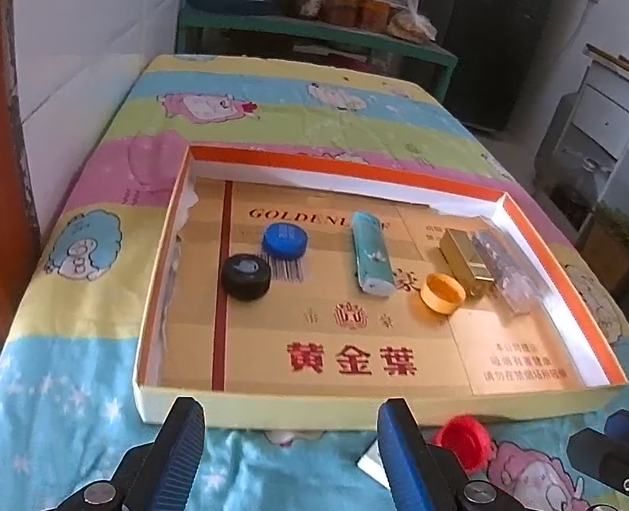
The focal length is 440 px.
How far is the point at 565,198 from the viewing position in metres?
1.550

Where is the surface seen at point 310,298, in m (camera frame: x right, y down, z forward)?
(-0.003, 0.026, 0.269)

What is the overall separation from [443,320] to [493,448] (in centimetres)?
9.5

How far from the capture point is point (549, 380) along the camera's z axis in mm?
263

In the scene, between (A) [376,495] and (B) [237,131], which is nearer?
(A) [376,495]

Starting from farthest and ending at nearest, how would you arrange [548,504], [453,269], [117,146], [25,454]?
[117,146], [453,269], [548,504], [25,454]

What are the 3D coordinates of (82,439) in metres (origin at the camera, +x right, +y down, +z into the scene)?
(-0.109, 0.085, 0.171)

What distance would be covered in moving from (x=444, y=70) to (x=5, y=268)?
4.241ft

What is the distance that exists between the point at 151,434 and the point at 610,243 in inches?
59.41

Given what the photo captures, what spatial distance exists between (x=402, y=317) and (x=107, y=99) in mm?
406

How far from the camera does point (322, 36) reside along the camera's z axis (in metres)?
1.125

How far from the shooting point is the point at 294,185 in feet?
1.218

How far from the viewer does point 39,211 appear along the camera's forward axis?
0.947ft

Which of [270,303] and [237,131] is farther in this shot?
[237,131]

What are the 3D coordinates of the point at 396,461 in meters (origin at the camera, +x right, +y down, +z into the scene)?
(0.021, 0.050, 0.097)

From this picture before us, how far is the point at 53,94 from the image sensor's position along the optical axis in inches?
11.34

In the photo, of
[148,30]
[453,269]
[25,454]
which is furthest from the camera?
[148,30]

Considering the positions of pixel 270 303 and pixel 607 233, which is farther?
pixel 607 233

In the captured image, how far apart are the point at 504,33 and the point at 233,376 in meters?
2.412

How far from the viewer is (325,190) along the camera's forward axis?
38.1cm

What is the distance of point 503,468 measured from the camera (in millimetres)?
204

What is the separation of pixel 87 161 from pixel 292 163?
0.195 meters

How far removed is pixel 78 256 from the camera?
260mm
